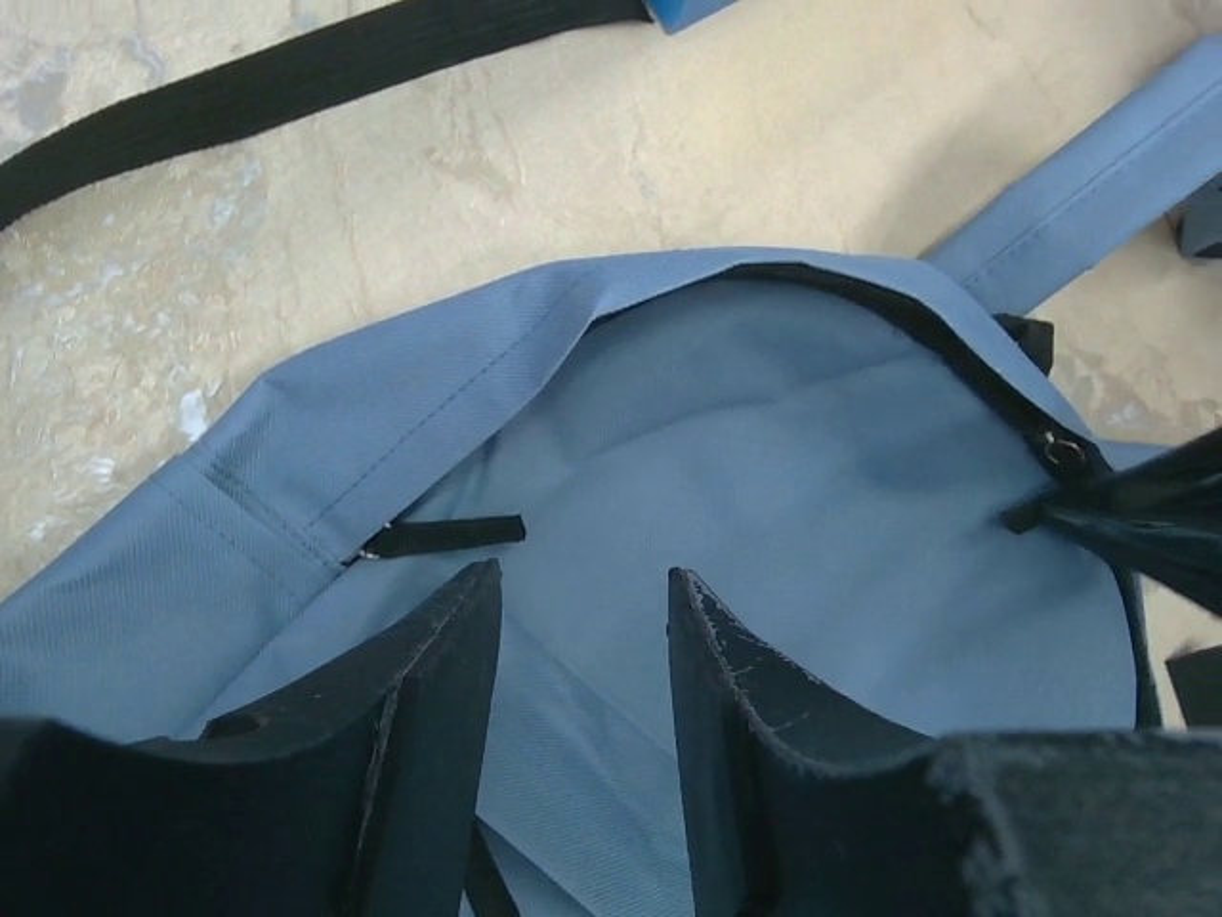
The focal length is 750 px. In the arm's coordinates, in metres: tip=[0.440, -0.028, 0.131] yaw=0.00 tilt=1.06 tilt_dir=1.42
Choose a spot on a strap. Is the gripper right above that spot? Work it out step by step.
Strap: at (371, 52)
Spot straight below the gripper: (513, 600)
Error right in the image ≈ -0.059 m
Error up in the image ≈ 0.199 m
Image right, in the arm's axes = (cos(yaw), sin(yaw)) = (cos(0.00), sin(0.00)) = (1.000, 0.000)
Image up, in the arm's axes = (-sin(yaw), cos(yaw)) = (0.000, 1.000)
Move = error right × image right + error up × image up = -0.059 × (1.000, 0.000) + 0.199 × (0.000, 1.000) = (-0.059, 0.199) m
New position = tip + move = (0.440, -0.028) + (-0.059, 0.199) = (0.381, 0.171) m
Length of the move = √((-0.059)² + 0.199²) = 0.208 m
Lined up (within 0.02 m)? 0.208 ≥ 0.02, so no
